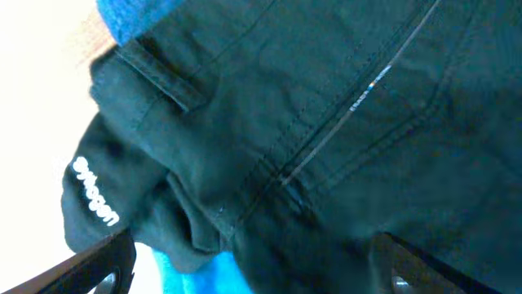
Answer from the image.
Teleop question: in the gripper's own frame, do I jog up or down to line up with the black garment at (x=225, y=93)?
up
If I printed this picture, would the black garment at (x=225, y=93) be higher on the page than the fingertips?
yes
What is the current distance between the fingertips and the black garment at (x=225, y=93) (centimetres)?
9cm
